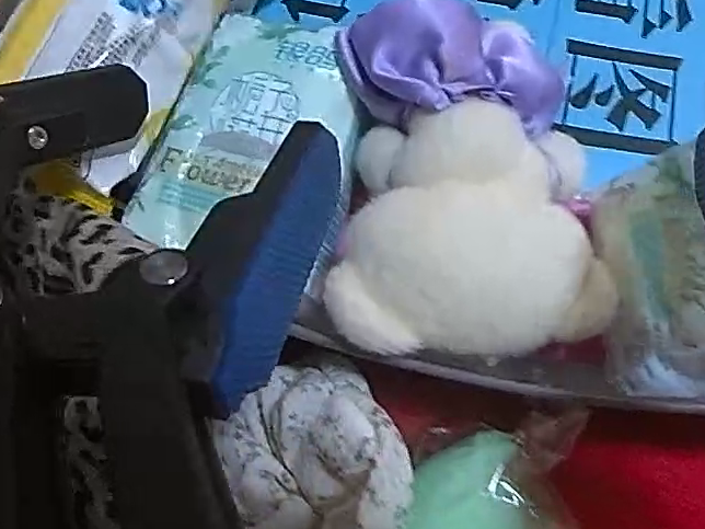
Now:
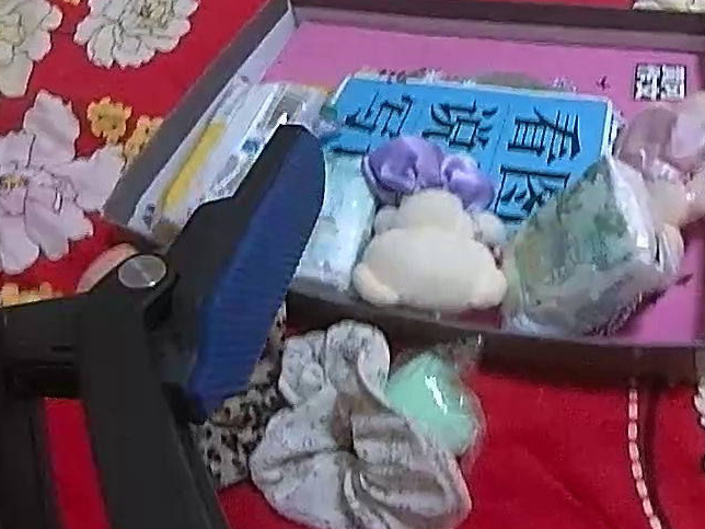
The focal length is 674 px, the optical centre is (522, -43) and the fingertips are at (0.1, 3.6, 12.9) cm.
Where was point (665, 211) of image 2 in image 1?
out of view
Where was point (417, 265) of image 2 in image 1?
[451, 268]
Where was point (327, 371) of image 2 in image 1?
[291, 472]
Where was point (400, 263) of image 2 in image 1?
[418, 265]
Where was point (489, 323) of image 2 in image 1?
[588, 374]
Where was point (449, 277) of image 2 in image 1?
[511, 288]
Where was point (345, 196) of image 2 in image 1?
[302, 100]
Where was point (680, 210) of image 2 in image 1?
out of view
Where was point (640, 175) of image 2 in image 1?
out of view
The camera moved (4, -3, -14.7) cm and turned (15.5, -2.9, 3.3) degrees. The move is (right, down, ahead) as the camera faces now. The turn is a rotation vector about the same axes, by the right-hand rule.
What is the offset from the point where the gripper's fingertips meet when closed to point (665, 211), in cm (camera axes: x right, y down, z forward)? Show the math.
Match in image 1: out of view, so can't triangulate
Depth ≈ 26.8 cm
Right of the camera ≈ 6.1 cm
Down from the camera ≈ 10.8 cm
From the fingertips = (right, down, depth) − fingertips = (6.1, 10.8, 26.8) − (0.1, 3.6, 12.9) = (6.0, 7.2, 13.9) cm
Would the fingertips close on that exact spot? no
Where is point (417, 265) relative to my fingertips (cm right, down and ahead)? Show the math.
Match in image 1: (451, 268)
Lens distortion: large, but it mostly cancels out here
Corrected for the turn = (451, 268) rotated by (-15.5, 2.9, -3.3) degrees = (503, 530)
Parallax in y = 530 − 265 = 265 px
Pixels from centre = 530 − (-43) = 573 px
Depth = (focal length × move down − pixels from centre × move ahead) / parallax = (674 × (-3) − 573 × (-14.7)) / 265 = (-2022 − (-8423.1)) / 265 = 6401.1 / 265 = 24.2 cm
Right of the camera ≈ -4.1 cm
Down from the camera ≈ 12.1 cm
From the fingertips = (right, down, depth) − fingertips = (-4.1, 12.1, 24.2) − (0.1, 3.6, 12.9) = (-4.2, 8.5, 11.3) cm
Would the fingertips close on that exact spot? no
